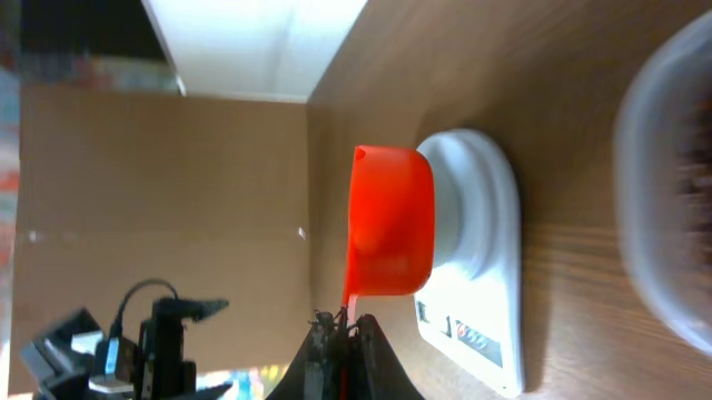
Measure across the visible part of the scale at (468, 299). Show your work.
True span ≈ 22.3 cm
Edge pixels: (464, 129), (469, 372)
Span in pixels = √((469 - 464)² + (372 - 129)²) = 243 px
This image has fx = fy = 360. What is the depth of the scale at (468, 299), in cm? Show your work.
Distance = focal length × true span / span in pixels = 360 × 22.3 / 243 = 33.0 cm
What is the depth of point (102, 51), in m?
1.03
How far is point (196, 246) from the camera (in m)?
1.04
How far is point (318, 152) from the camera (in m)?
1.00
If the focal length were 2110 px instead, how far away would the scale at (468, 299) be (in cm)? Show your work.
Distance = focal length × true span / span in pixels = 2110 × 22.3 / 243 = 193.6 cm
